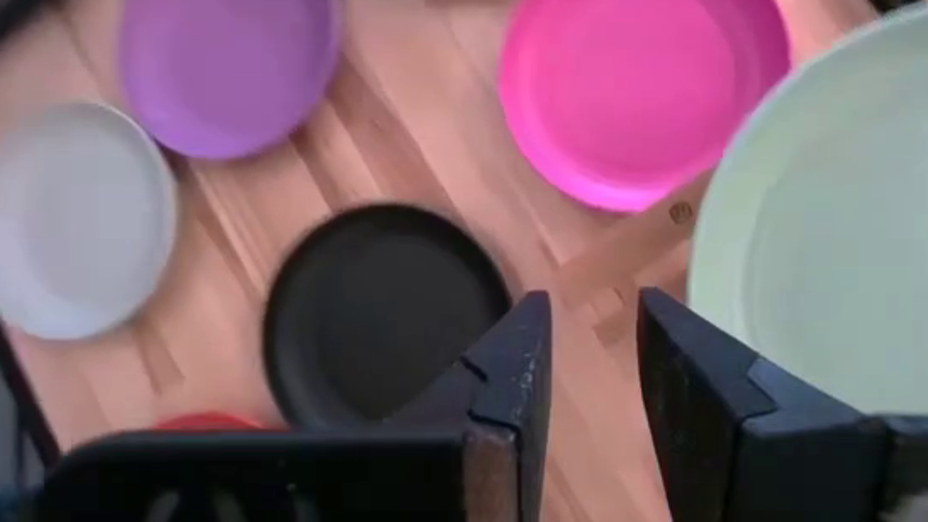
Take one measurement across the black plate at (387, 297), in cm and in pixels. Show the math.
Real size ≈ 18.7 cm
Opposite edges: (276, 398), (456, 227)
Size in the image = √((456 − 276)² + (398 − 227)²) = 248 px
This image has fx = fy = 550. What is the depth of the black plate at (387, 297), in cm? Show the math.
Distance = focal length × real size / size in the image = 550 × 18.7 / 248 = 41.5 cm
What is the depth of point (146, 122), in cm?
43.8
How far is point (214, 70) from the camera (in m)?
0.45
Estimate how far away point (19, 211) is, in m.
0.48
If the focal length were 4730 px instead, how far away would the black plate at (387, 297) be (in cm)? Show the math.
Distance = focal length × real size / size in the image = 4730 × 18.7 / 248 = 356.7 cm
